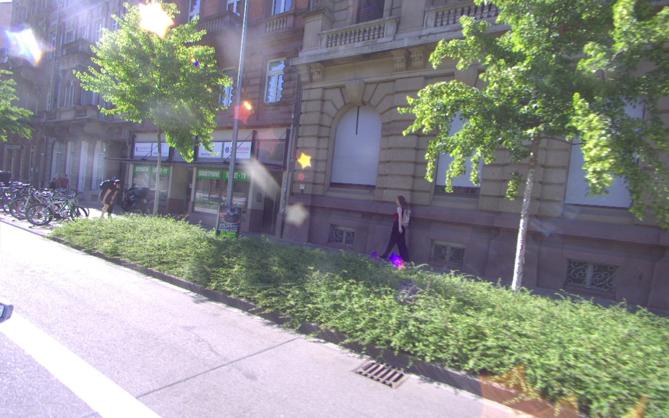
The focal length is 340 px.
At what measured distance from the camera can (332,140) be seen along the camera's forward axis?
1256cm

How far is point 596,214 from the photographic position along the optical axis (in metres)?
8.26

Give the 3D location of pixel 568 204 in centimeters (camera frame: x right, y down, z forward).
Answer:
(588, -34, 870)

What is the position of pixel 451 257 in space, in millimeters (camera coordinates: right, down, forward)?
(3377, 1108, 10030)

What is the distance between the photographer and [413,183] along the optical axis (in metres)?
10.5

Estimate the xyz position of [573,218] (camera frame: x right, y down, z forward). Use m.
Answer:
(5.86, 0.00, 8.50)

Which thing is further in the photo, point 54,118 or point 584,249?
point 54,118

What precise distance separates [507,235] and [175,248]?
8.10 m

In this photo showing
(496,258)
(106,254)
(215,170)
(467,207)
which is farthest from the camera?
(215,170)

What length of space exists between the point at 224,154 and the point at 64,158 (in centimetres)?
1699

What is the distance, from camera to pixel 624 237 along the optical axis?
781 centimetres

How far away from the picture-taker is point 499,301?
4.84 meters

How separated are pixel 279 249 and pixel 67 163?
2516cm

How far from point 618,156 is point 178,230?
815cm

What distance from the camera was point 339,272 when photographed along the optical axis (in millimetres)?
5540

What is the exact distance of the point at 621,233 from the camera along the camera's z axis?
7846 mm

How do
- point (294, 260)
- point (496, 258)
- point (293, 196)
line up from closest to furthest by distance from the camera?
point (294, 260), point (496, 258), point (293, 196)

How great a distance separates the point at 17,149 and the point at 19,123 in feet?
13.3

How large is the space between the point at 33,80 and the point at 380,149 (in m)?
30.5

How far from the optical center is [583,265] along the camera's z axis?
8385 mm

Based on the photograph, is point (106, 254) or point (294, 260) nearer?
point (294, 260)

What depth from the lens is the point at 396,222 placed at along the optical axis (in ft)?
32.3

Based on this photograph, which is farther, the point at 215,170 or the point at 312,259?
the point at 215,170
